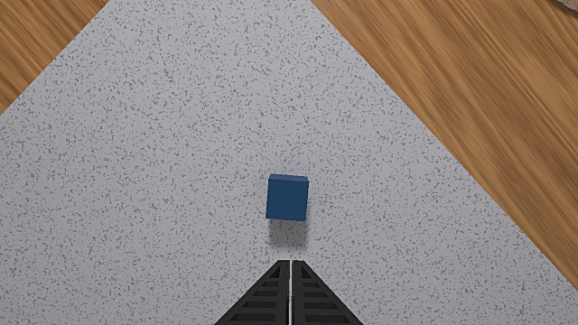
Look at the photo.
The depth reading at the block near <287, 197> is 216 mm.
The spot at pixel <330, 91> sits 238 mm from the camera.
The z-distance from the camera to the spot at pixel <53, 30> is 236 mm.
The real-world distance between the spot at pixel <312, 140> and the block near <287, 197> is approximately 51 mm.
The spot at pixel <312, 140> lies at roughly 241 mm from the camera.
